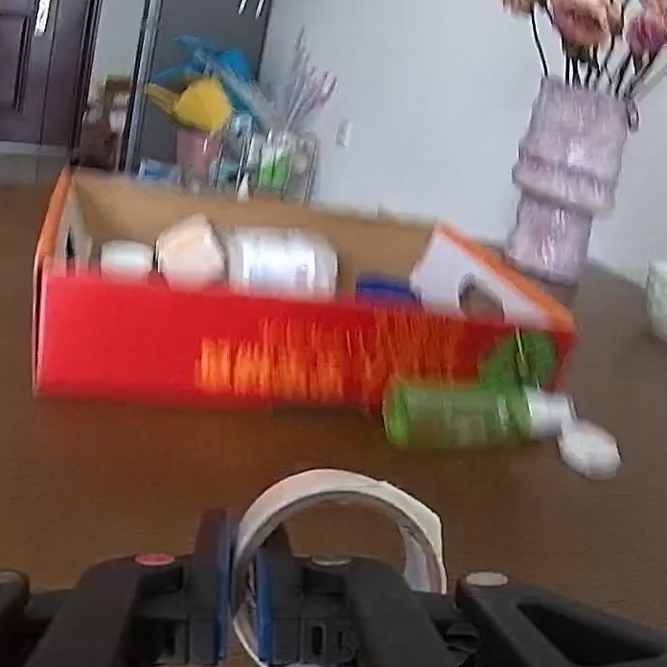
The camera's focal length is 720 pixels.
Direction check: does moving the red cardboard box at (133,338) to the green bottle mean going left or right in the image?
Right
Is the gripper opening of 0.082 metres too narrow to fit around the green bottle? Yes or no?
No
